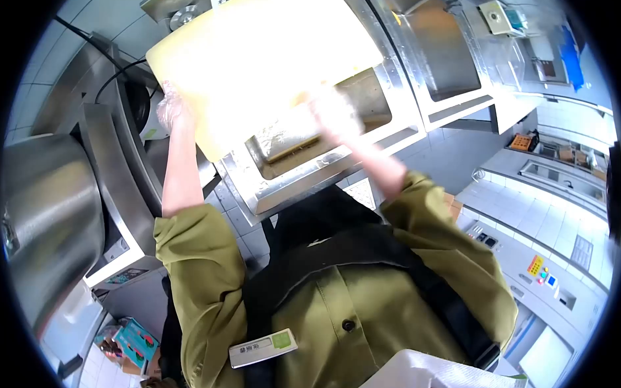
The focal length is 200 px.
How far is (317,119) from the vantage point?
345mm

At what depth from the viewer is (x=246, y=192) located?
1.410ft

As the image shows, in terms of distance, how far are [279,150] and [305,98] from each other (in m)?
0.367

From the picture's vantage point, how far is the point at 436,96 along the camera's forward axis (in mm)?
748

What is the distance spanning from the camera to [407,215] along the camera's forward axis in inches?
11.47

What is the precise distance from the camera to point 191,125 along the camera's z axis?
29.9 centimetres

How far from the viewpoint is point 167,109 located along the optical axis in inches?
10.65

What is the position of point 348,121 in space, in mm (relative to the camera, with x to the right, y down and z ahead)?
(69, -132, 349)

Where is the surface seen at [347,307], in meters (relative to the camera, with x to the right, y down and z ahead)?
(0.038, 0.118, 0.186)

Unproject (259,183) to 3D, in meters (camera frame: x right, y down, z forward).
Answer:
(-0.112, -0.023, 0.436)

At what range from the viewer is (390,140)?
448mm

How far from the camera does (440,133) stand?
1.397m

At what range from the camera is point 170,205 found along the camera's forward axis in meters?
0.232
